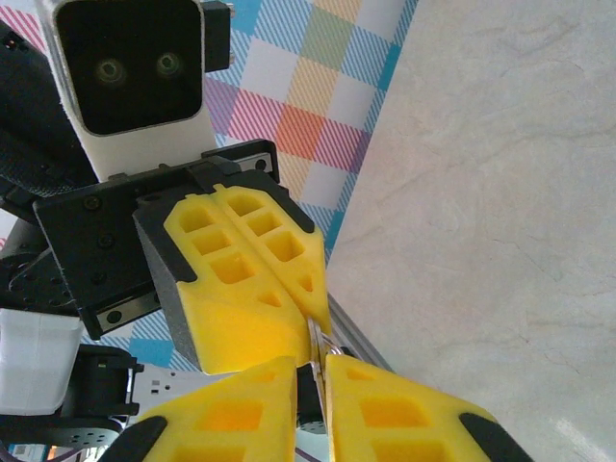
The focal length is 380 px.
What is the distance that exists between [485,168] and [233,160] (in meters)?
0.388

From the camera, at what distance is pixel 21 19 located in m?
0.538

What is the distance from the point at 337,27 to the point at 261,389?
743 millimetres

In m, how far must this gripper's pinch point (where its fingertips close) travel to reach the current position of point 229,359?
0.029

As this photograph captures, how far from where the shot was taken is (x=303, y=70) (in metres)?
0.696

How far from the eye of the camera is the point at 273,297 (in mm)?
107

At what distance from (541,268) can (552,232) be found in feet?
0.122

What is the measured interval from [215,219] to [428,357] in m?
0.444

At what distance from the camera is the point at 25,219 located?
0.680 feet

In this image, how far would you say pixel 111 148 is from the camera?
133 mm

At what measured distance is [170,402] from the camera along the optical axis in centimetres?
6.8

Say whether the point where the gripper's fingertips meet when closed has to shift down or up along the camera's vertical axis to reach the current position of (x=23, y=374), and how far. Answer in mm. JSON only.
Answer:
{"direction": "down", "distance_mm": 81}

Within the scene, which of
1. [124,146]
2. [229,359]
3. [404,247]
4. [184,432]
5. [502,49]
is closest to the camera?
[184,432]

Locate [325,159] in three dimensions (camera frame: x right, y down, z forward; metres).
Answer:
(0.045, -0.148, 0.769)

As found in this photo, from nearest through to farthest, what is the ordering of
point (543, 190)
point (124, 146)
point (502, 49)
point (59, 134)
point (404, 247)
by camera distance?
1. point (124, 146)
2. point (59, 134)
3. point (543, 190)
4. point (502, 49)
5. point (404, 247)

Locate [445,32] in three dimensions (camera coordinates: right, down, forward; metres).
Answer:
(0.218, -0.308, 0.576)

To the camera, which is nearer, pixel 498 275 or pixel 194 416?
pixel 194 416

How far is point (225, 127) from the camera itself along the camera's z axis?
2.235 ft

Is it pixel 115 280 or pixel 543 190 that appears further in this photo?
pixel 543 190

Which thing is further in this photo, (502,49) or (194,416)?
(502,49)

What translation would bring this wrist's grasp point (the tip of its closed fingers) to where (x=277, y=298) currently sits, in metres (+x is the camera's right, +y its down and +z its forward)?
(-0.009, -0.017, 0.013)

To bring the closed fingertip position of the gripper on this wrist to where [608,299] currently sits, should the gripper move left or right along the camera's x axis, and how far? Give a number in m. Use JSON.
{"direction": "right", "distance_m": 0.259}

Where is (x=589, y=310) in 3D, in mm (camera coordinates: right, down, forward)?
(253, 69, 331)

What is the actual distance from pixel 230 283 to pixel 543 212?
0.384m

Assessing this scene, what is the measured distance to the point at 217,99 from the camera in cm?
66.0

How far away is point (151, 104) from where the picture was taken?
0.126 m

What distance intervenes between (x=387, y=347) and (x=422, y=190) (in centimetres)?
24.1
